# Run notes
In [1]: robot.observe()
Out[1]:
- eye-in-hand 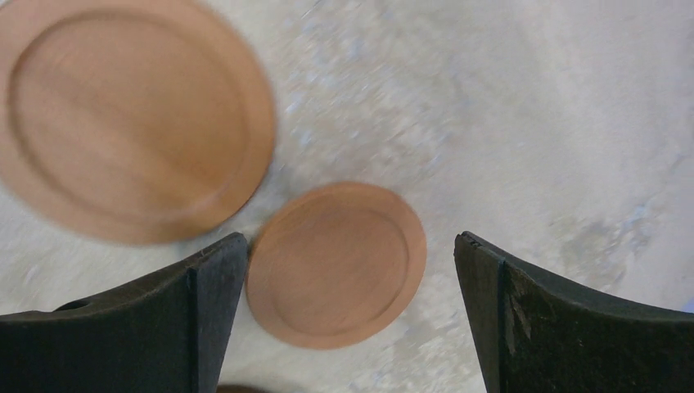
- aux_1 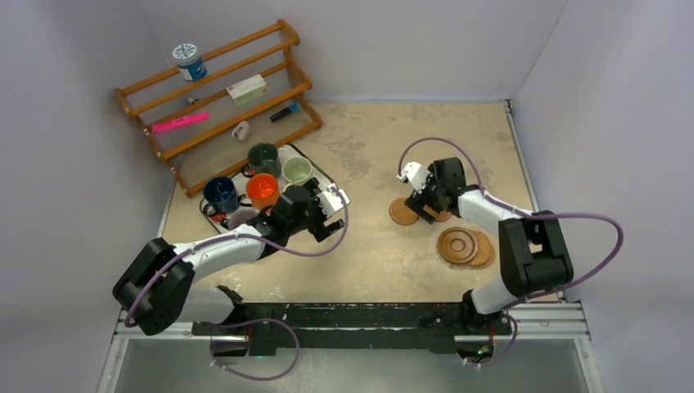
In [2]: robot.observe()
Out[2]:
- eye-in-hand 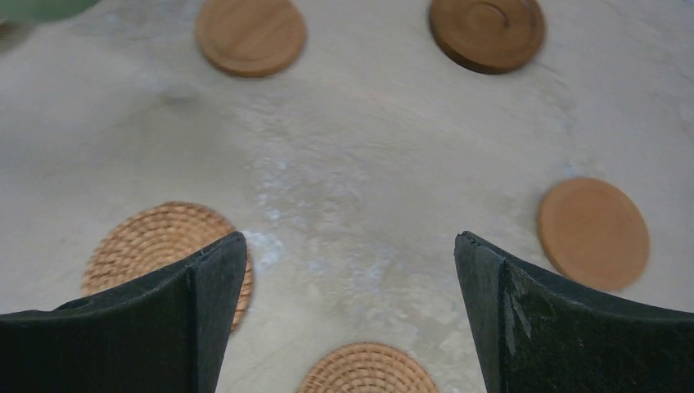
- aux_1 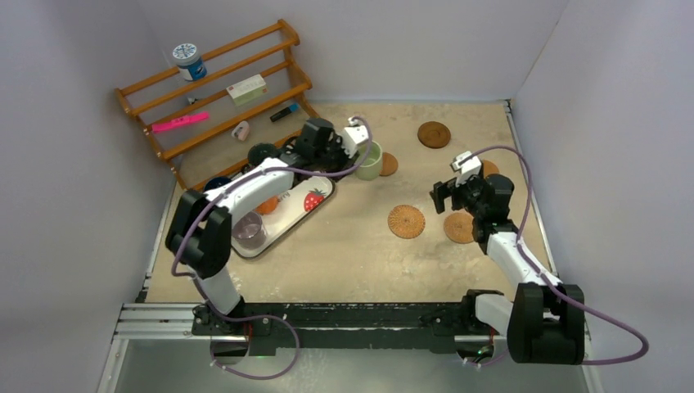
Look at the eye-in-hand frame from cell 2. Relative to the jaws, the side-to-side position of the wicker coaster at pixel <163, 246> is 127 millimeters left.
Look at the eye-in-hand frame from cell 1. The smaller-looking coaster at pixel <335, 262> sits 24 millimeters from the gripper's fingertips.
